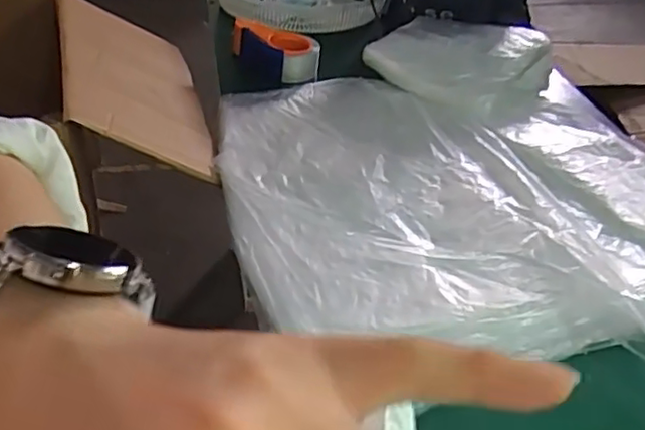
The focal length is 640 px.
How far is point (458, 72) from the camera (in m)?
1.025
